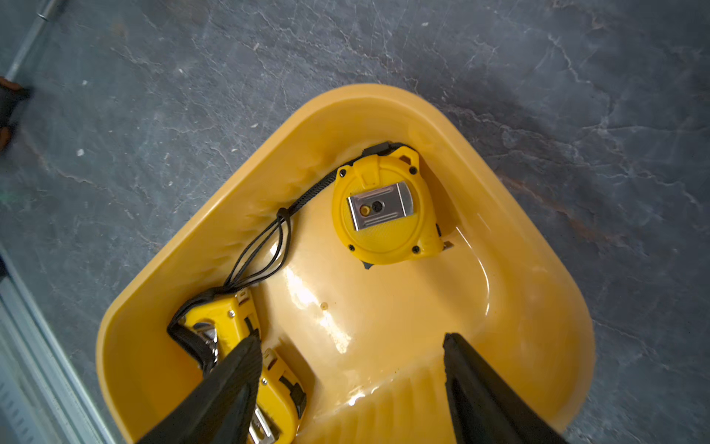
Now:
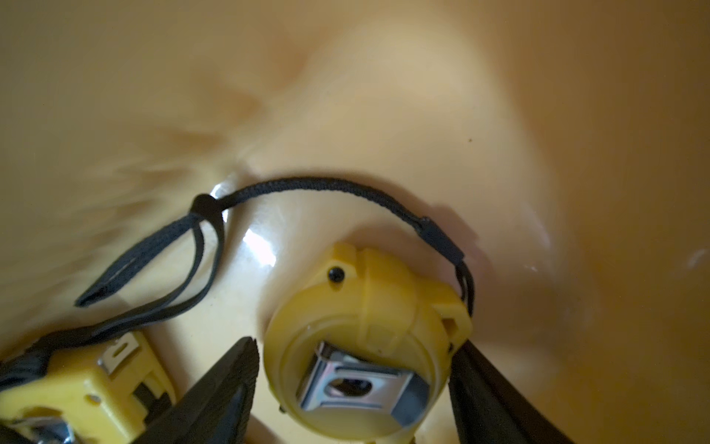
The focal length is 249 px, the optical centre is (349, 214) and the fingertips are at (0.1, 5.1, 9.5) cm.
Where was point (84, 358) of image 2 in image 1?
[227, 295]
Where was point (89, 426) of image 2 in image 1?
[225, 332]
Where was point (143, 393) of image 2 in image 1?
[248, 322]
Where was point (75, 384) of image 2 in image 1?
[224, 305]
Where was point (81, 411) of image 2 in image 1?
[224, 321]
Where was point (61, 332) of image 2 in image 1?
[216, 287]
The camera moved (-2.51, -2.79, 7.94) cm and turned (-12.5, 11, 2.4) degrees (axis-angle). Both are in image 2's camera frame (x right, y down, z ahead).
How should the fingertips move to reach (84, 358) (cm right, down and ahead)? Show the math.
Match in image 1: (227, 295)
Lens distortion: small
With the camera's turn undone = (227, 295) rotated by (12.5, -11, -2.4) degrees = (172, 250)
Shift in y = 250 - 358 = -108 px
Pixels from centre = 250 - 214 = 36 px
Depth = (focal length * move down - pixels from centre * move ahead) / shift = (249 * (-2.79) - 36 * 7.94) / (-108) = (-694.71 - 285.84) / (-108) = -980.55 / (-108) = 9.1 cm
Right of the camera: about -9.7 cm
Down from the camera: about 4.9 cm
Offset = (right, down, depth) - fingertips = (-9.7, 4.9, 9.1) - (0.1, 5.1, 9.5) = (-9.8, -0.2, -0.4) cm
Between the fingers? no
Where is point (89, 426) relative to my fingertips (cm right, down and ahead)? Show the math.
Match in image 1: (225, 332)
Lens distortion: small
With the camera's turn undone = (225, 332) rotated by (12.5, -11, -2.4) degrees = (176, 286)
Shift in y = 286 - 426 = -140 px
Pixels from centre = 286 - 214 = 72 px
Depth = (focal length * move down - pixels from centre * move ahead) / shift = (249 * (-2.79) - 72 * 7.94) / (-140) = (-694.71 - 571.68) / (-140) = -1266.39 / (-140) = 9.0 cm
Right of the camera: about -9.4 cm
Down from the camera: about 7.1 cm
Offset = (right, down, depth) - fingertips = (-9.4, 7.1, 9.0) - (0.1, 5.1, 9.5) = (-9.5, 2.0, -0.5) cm
Between the fingers? no
